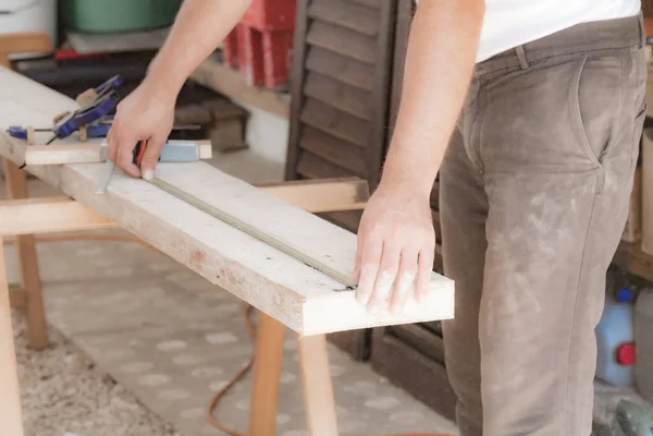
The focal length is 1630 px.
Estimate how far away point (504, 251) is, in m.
2.713
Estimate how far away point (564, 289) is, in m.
2.705
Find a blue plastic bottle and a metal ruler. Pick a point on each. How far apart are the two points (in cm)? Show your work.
Blue plastic bottle: pixel (616, 339), depth ≈ 382.2 cm
Metal ruler: pixel (253, 232), depth ≈ 273.9 cm
Difference across the image ≈ 84.4 cm
Depth difference = 382.2 − 273.9 = 108.3 cm
Distance = √(difference across the image² + depth difference²) = √(84.4² + 108.3²) = 137.3 cm
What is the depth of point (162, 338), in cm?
451.6
